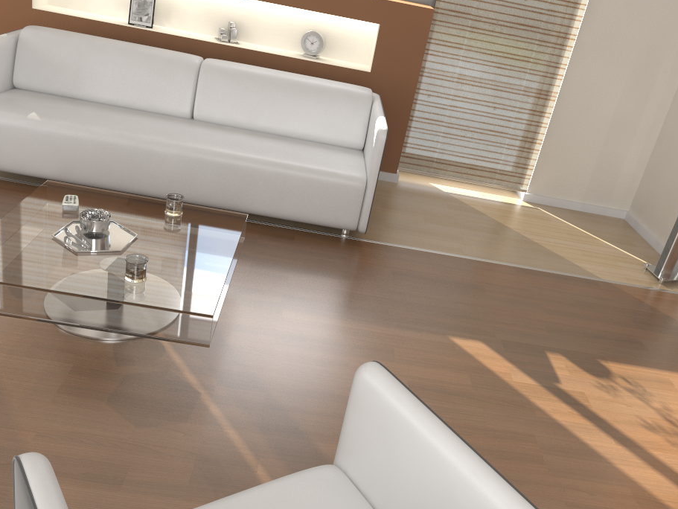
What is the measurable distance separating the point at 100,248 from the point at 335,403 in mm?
1044

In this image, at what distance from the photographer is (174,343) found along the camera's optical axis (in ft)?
8.30

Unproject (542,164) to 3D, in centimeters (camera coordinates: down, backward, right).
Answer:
(-66, -482, 149)

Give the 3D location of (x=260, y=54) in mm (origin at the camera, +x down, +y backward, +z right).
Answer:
(-1335, -4393, -521)

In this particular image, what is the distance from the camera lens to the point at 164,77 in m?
3.88

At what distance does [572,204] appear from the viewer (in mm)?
4931

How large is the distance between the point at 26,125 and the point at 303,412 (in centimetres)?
221

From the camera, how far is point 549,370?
2844 mm

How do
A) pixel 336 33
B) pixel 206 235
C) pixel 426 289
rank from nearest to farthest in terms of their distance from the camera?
pixel 206 235 < pixel 426 289 < pixel 336 33

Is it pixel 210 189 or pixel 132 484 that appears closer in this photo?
pixel 132 484

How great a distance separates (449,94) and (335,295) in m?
2.13

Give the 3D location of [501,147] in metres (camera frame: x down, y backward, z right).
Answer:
(-0.77, -4.75, 1.18)

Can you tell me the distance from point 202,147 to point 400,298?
131 cm

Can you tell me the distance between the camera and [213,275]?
244cm

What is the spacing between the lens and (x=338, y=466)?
5.21 feet

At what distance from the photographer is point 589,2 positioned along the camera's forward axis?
14.2 feet

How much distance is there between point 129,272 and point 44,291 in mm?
275

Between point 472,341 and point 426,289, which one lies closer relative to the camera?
point 472,341

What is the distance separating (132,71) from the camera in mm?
3870

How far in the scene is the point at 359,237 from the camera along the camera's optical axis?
375 cm

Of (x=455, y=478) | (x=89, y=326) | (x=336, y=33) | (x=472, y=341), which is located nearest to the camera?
(x=455, y=478)

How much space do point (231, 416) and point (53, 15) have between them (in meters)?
3.31

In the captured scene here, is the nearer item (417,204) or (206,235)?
(206,235)
